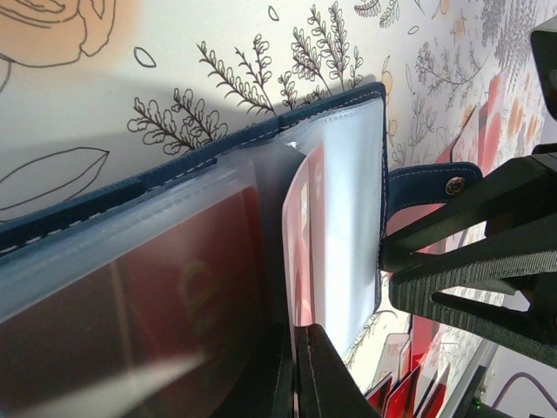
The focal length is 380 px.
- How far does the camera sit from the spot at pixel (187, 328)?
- 87 mm
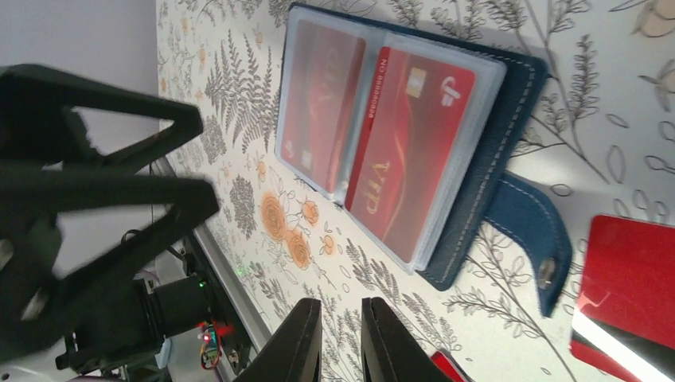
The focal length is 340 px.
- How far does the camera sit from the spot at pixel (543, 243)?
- 121 mm
